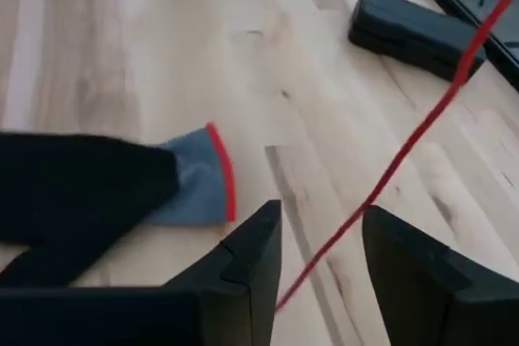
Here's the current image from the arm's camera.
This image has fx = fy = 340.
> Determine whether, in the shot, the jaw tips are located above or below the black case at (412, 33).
Below
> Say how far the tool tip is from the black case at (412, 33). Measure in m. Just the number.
0.337
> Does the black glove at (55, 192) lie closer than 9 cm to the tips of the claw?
No
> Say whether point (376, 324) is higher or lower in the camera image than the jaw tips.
Lower
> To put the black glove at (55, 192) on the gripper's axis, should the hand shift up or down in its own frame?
down
